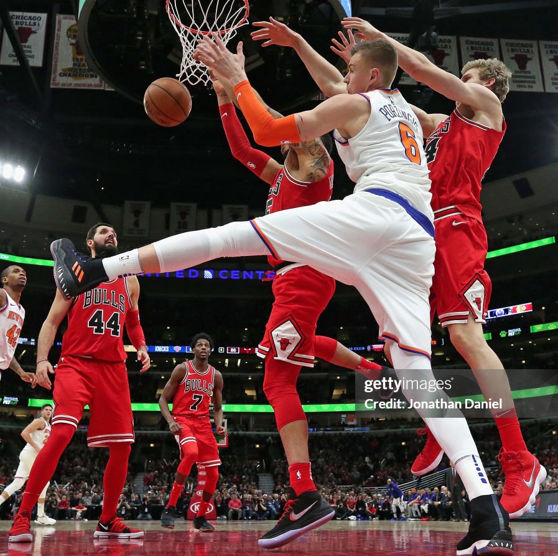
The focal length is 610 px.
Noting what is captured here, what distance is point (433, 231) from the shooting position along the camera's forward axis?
3.14m

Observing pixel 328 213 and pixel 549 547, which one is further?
pixel 549 547

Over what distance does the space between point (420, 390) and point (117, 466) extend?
2.91 meters

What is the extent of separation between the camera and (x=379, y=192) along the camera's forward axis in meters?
2.98

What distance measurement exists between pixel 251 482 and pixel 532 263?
1859cm

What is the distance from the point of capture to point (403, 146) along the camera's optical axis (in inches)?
126

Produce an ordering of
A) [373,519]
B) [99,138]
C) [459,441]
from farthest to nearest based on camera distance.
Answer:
[99,138] → [373,519] → [459,441]

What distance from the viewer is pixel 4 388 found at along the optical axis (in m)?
33.6

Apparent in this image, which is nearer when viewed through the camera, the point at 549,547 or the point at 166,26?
the point at 549,547

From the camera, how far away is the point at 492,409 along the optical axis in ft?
11.4

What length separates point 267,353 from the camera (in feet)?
12.7

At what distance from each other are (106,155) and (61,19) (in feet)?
43.2

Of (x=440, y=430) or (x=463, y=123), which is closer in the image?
(x=440, y=430)

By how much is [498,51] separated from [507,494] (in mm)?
14775

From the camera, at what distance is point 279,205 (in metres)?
4.29

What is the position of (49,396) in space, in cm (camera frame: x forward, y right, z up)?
(3637, -1367, -705)

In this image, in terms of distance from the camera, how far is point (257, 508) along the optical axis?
21734 mm

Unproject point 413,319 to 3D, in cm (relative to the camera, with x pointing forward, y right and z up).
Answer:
(293, 65, -20)

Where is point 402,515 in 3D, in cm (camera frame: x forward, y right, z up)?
(2085, 430, -823)

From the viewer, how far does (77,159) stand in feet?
90.3

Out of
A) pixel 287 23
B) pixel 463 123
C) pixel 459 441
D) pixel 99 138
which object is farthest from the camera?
pixel 99 138

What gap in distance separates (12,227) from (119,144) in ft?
36.0

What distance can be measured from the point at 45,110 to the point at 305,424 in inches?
816
